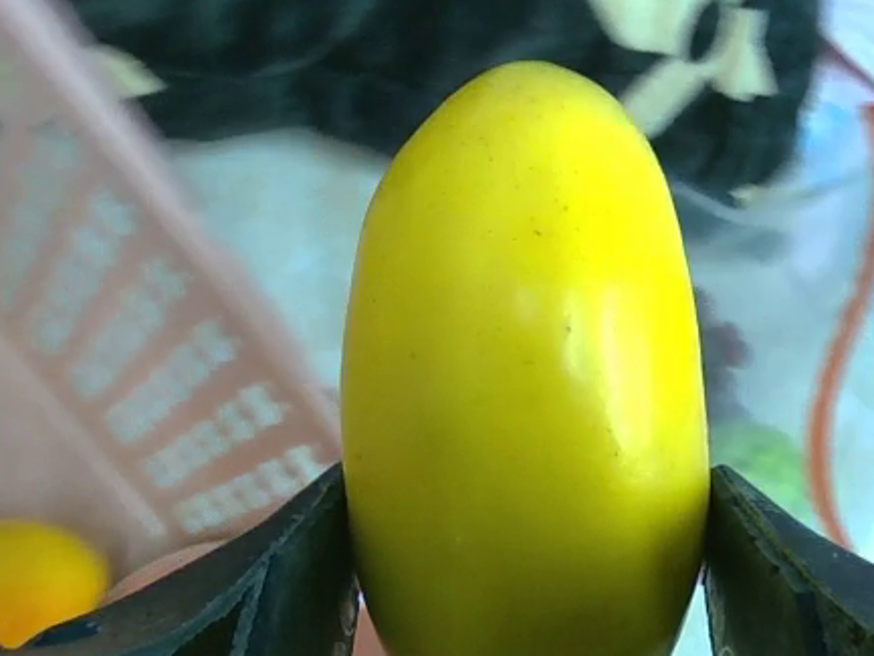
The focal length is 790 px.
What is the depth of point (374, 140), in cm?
39.1
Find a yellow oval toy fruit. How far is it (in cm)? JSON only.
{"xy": [527, 459], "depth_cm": 11.0}
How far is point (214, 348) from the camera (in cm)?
22.5
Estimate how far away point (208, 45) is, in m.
0.321
